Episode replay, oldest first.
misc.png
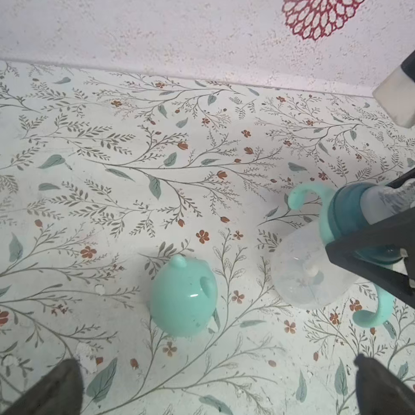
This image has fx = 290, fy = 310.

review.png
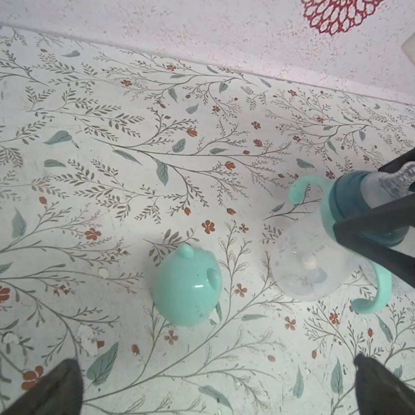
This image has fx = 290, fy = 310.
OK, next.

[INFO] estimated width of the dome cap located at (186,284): 6 centimeters
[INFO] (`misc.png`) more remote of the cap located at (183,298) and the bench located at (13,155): the bench
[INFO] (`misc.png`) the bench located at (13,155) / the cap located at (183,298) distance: 28 centimeters
